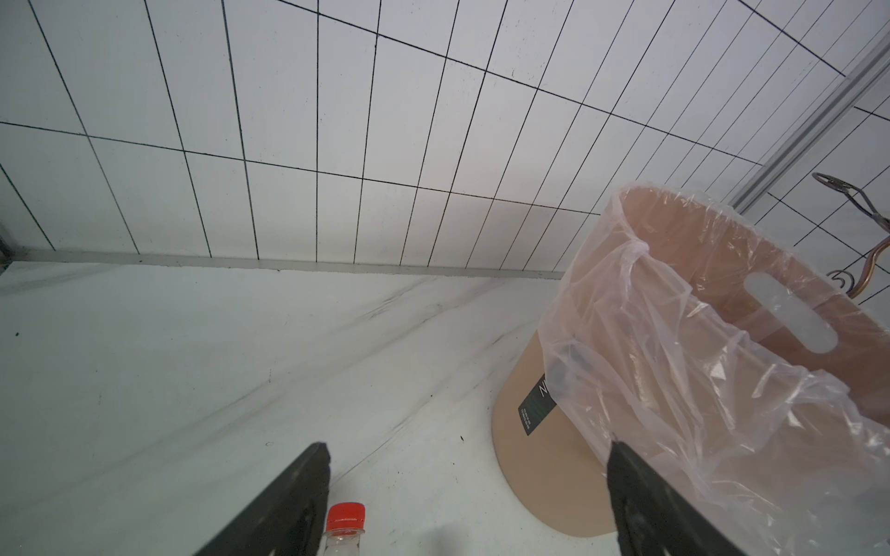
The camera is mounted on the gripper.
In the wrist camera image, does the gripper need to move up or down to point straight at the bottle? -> down
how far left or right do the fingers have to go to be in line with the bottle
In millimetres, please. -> left 87 mm
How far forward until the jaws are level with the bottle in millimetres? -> roughly 73 mm
